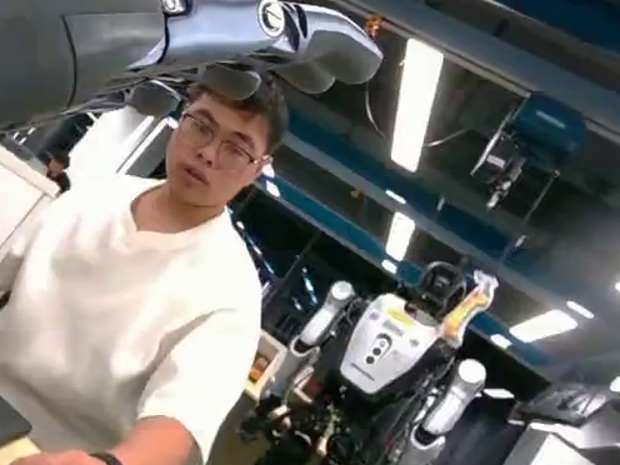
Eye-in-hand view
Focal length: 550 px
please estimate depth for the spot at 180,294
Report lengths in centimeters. 86.5 centimeters.
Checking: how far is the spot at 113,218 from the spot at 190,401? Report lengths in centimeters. Roughly 36.4 centimeters.
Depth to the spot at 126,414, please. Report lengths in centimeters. 80.8 centimeters.
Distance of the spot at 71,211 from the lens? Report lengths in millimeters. Around 955 millimeters.
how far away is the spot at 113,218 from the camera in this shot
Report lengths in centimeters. Roughly 92.9 centimeters.
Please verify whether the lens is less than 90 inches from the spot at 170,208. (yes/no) Yes
